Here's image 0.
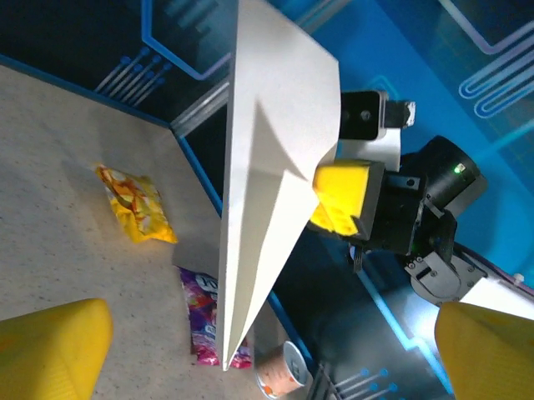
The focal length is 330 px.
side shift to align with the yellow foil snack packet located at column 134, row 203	7.9in to the left.
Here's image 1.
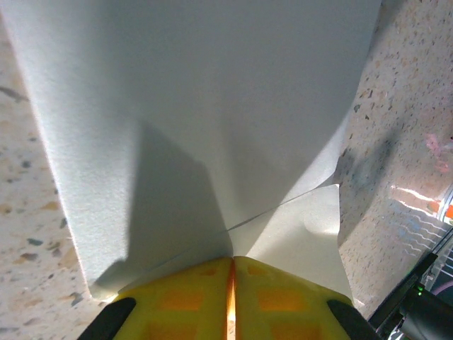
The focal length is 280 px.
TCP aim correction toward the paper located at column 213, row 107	0.2in to the left / 2.2in up.
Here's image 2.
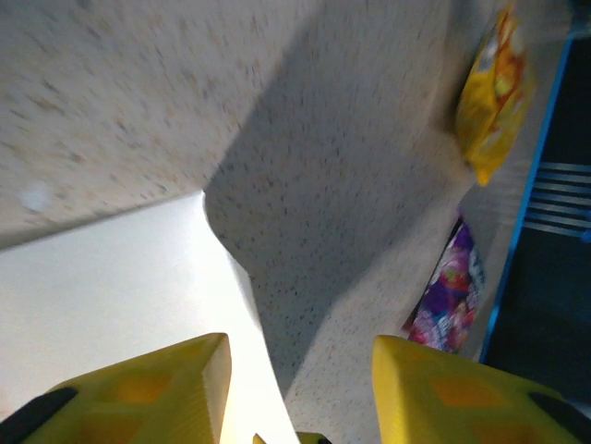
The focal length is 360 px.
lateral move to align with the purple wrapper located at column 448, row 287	5.9in to the right.
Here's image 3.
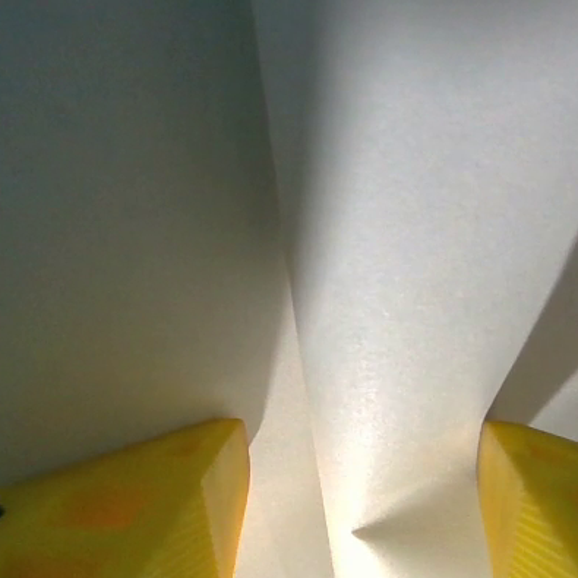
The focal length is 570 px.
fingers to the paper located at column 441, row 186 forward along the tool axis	0.7in.
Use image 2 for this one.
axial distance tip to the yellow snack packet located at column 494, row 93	10.0in.
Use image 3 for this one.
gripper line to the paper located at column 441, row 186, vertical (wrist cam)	1.5in up.
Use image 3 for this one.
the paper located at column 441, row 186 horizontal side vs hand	Right.
